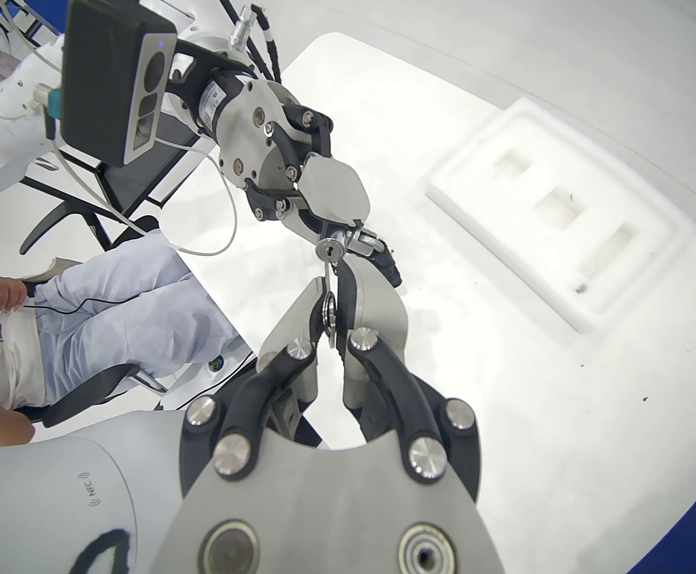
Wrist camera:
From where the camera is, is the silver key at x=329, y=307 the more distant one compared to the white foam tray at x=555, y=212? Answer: No.
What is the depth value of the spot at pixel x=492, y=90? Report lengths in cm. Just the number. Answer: 108.1
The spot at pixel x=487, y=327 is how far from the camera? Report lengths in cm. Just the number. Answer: 37.9
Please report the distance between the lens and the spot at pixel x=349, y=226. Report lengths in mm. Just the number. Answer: 171
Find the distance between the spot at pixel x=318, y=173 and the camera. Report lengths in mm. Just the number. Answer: 158
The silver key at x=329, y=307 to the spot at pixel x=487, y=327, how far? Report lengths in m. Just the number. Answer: 0.355
